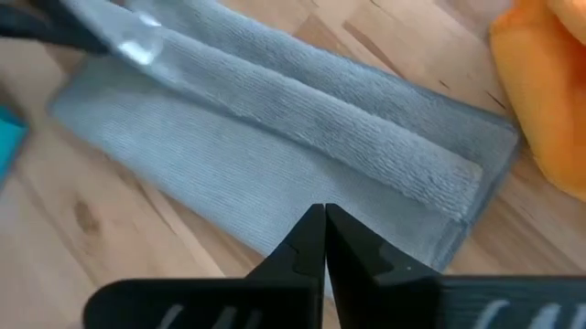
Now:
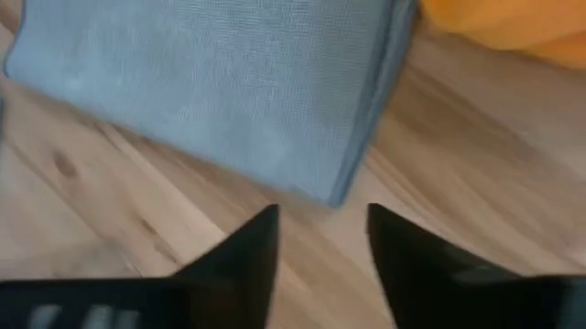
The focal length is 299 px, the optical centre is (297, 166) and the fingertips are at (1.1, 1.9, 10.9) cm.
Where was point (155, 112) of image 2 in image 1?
[216, 196]
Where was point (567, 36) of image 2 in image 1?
out of view
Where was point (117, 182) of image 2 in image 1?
[148, 249]
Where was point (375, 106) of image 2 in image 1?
[458, 234]
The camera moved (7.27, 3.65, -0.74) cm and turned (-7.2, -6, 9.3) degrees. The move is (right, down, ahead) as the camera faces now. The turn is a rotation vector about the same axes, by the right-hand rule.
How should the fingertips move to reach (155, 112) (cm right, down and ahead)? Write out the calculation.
In image 1: (216, 196)
Lens distortion: small
With the camera's turn undone = (216, 196) rotated by (7.2, 6, -9.3) degrees = (252, 168)
Parallax in x = 252 - 155 = 97 px
Pixels from centre = 252 - 297 = -45 px
Depth = (focal length * move right - pixels from centre * move ahead) / parallax = (299 * 7.27 - (-45) * (-0.74)) / 97 = (2173.73 - 33.3) / 97 = 2140.43 / 97 = 22.1 cm
Right of the camera = (x - centre x) * depth / focal length = (155 - 297) * 22.1 / 299 = -10.5 cm
Down from the camera = (y - centre y) * depth / focal length = (112 - 166) * 22.1 / 299 = -4.0 cm
Offset = (right, down, depth) - fingertips = (-10.5, -4.0, 22.1) - (1.1, 1.9, 10.9) = (-11.6, -5.9, 11.2) cm
Between the fingers? no
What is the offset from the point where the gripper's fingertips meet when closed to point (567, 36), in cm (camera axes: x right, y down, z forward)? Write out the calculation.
In image 1: out of view, so can't triangulate
Depth by eye ~ 11.0 cm
Right of the camera = (x - centre x) * depth / focal length = (567 - 297) * 11.0 / 299 = 9.9 cm
Down from the camera = (y - centre y) * depth / focal length = (36 - 166) * 11.0 / 299 = -4.8 cm
Offset = (right, down, depth) - fingertips = (9.9, -4.8, 11.0) - (1.1, 1.9, 10.9) = (8.8, -6.7, 0.1) cm
Between the fingers? no
